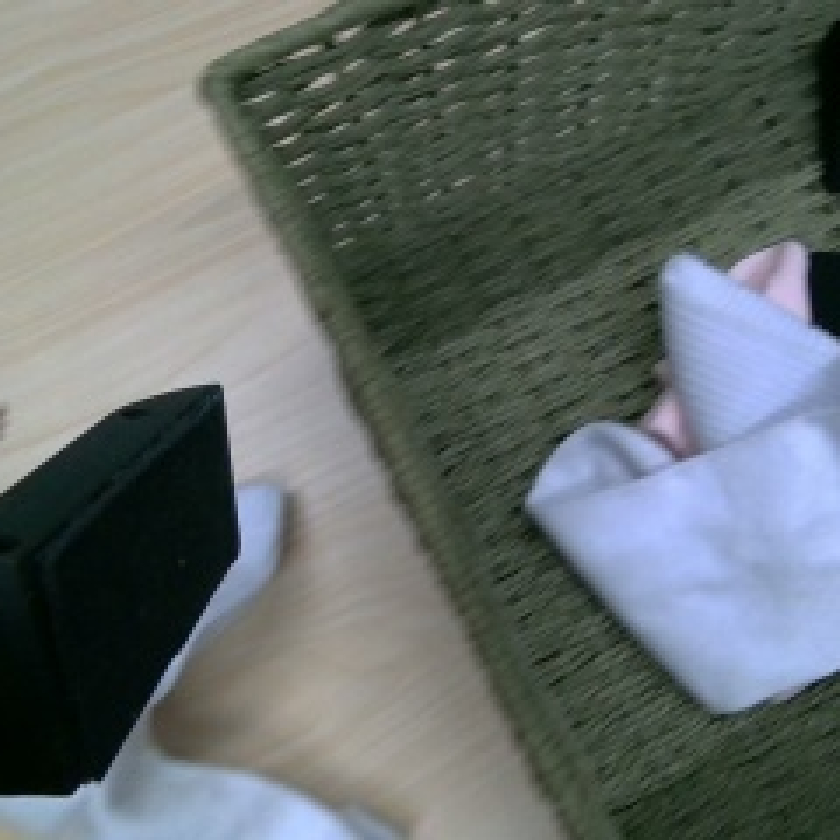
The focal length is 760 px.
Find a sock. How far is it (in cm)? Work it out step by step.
Location: (715, 540)
Opposite edges: (647, 646), (834, 342)
Apparent size = √((834 − 647)² + (646 − 342)²) = 357 px
Physical size ≈ 11.4 cm
Distance from the camera = focal length × physical size ÷ apparent size = 760 × 11.4 ÷ 357 = 24.3 cm
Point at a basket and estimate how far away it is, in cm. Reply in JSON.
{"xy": [498, 148], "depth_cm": 26.2}
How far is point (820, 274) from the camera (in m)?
0.270
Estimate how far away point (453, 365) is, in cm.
27.9
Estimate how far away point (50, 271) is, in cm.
29.5
